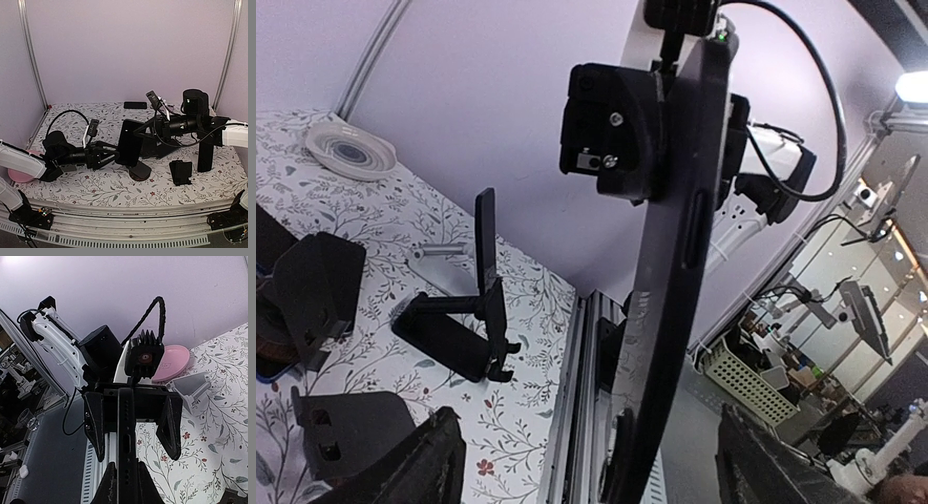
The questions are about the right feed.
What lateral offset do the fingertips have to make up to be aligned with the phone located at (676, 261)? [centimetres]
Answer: 1.9 centimeters to the right
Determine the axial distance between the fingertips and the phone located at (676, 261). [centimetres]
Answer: 0.7 centimeters
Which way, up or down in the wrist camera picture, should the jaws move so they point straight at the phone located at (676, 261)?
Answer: Up
